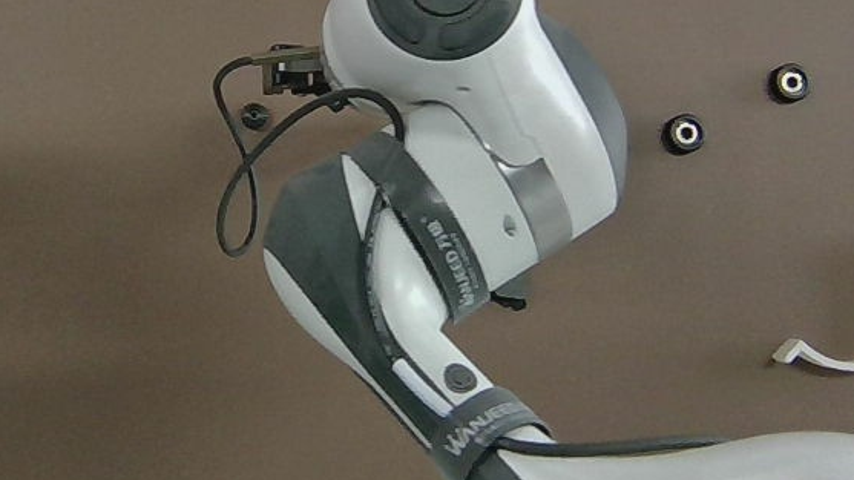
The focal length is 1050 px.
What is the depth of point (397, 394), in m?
0.460
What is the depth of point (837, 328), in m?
0.859
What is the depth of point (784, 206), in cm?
87.9
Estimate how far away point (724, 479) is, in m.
0.388
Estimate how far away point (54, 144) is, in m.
0.883
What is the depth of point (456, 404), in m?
0.439
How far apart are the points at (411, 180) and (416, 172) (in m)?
0.004
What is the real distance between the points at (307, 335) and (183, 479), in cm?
15.3
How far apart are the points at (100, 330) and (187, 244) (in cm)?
9.9
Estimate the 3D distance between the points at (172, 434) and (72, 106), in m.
0.283
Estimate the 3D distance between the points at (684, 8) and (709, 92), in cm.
7.5
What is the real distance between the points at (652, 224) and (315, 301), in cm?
48.6
